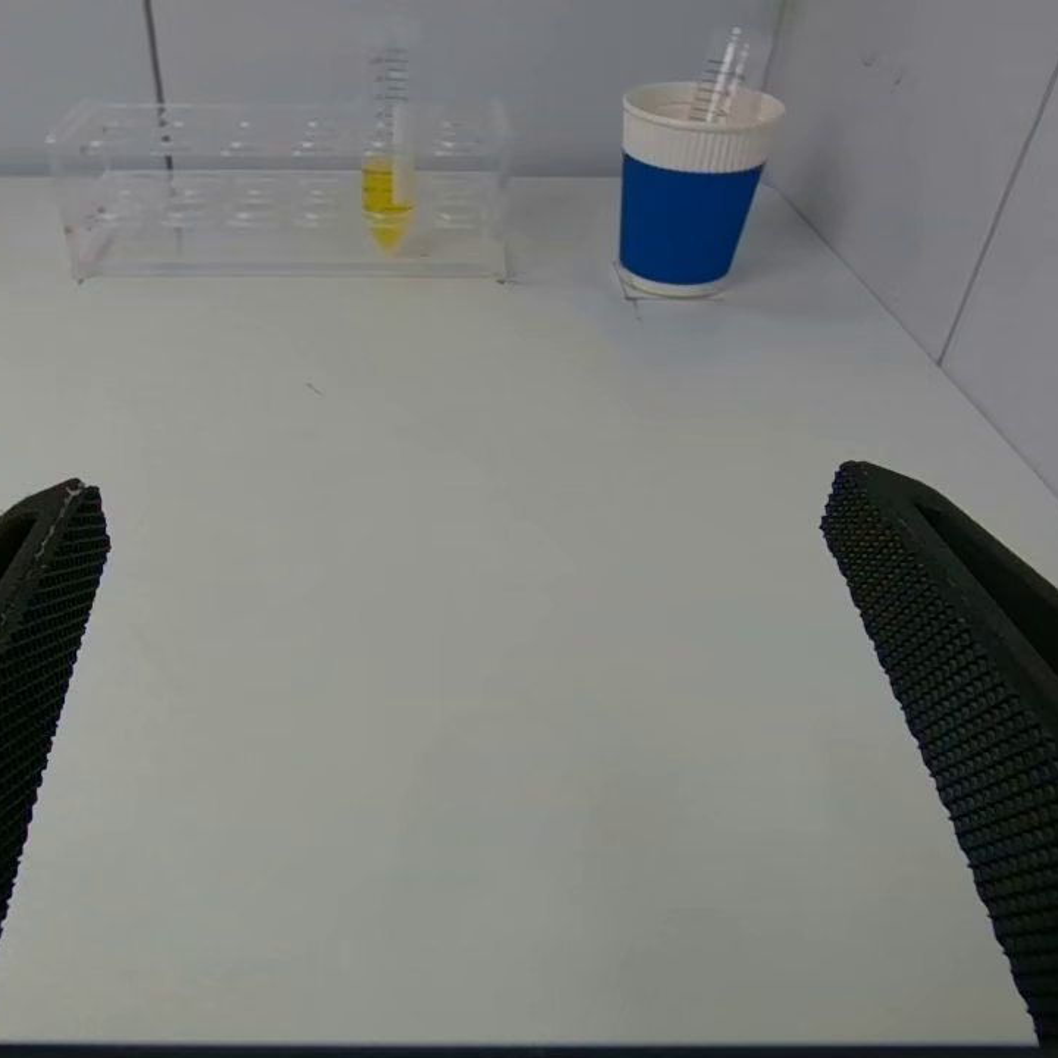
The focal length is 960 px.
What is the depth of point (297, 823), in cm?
25.3
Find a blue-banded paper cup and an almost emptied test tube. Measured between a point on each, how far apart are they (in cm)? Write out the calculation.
Blue-banded paper cup: at (695, 163), depth ≈ 45.1 cm
Almost emptied test tube: at (388, 178), depth ≈ 49.6 cm
Gap in the image plane ≈ 14.6 cm
Depth gap = 49.6 − 45.1 = 4.5 cm
Straight-line distance = √(gap in the image plane² + depth gap²) = √(14.6² + 4.5²) = 15.3 cm
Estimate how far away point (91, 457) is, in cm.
38.6
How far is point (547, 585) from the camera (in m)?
0.327
